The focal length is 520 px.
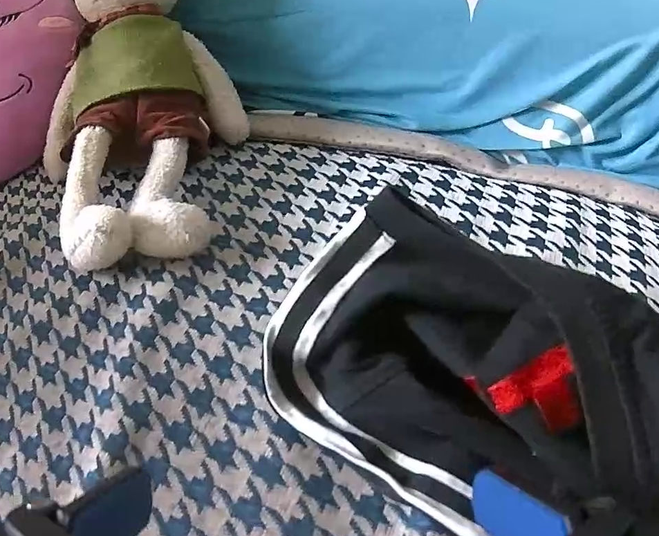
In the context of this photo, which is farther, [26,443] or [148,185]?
[148,185]

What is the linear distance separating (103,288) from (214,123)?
0.563 ft

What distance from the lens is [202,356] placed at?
265 mm

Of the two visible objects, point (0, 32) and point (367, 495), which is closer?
point (367, 495)

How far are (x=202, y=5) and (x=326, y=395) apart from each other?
1.294ft

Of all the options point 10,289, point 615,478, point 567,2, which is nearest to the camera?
point 615,478

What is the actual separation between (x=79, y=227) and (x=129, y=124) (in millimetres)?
99

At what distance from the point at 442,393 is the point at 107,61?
35.6 cm

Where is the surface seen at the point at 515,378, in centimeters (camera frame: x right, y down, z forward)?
(6.8, 3.9, 17.7)

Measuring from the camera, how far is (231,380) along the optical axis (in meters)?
0.253

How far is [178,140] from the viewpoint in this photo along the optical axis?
349 millimetres

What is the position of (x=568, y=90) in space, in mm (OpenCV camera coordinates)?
(187, -147, 363)

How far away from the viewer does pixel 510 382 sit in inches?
6.97

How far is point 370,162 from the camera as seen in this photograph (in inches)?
15.55

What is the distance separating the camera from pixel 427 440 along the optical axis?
0.689ft

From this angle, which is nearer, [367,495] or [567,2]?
[367,495]

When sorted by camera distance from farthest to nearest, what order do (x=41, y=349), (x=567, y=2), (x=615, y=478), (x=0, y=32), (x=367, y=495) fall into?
1. (x=0, y=32)
2. (x=567, y=2)
3. (x=41, y=349)
4. (x=367, y=495)
5. (x=615, y=478)

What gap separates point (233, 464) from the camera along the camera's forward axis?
218 millimetres

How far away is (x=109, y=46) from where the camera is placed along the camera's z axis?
0.373 metres

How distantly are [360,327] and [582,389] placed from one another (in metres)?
0.096

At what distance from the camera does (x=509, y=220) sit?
0.339 meters

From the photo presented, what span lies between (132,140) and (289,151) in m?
0.125

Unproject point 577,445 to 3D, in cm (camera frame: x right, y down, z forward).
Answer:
(9.1, 6.1, 16.4)
